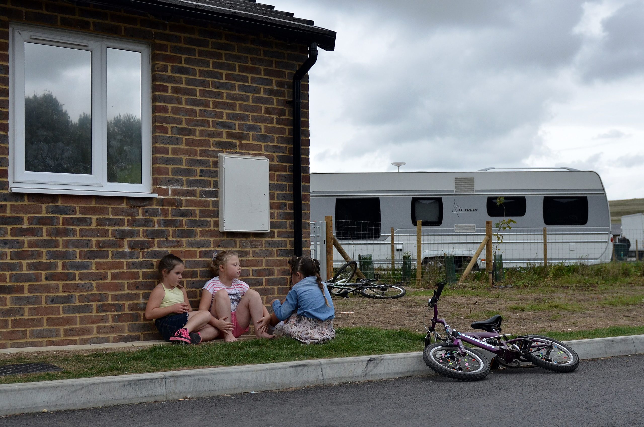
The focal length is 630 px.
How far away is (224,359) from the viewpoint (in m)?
5.06

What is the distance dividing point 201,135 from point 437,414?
3.82 metres

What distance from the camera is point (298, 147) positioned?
696 centimetres

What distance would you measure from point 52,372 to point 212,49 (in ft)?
11.9

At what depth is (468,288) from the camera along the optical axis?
12.7 metres

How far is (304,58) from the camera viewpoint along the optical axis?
23.6 ft

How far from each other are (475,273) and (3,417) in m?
11.2

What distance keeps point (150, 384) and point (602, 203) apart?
14605 mm

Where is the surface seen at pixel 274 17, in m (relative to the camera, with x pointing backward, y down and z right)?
(-6.61, -2.05, -0.50)

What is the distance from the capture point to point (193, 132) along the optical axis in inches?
255

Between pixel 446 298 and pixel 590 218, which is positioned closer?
pixel 446 298

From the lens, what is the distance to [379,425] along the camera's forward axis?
376 cm

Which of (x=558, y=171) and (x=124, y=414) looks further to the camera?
(x=558, y=171)

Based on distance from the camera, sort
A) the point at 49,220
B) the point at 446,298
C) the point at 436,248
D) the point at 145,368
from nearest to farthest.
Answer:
the point at 145,368 < the point at 49,220 < the point at 446,298 < the point at 436,248

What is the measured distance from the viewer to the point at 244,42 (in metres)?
6.82

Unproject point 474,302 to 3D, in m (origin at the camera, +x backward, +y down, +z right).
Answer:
(-10.20, 1.44, 2.46)

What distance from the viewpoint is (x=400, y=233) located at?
50.9 ft

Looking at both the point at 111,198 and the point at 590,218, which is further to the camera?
the point at 590,218

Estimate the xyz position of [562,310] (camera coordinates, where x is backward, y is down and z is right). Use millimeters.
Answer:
(-9336, 1430, 3553)

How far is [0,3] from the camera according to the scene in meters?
5.57

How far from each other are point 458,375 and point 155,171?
3463 millimetres

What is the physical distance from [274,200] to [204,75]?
59.4 inches

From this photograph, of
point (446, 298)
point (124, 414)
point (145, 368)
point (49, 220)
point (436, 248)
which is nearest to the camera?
point (124, 414)
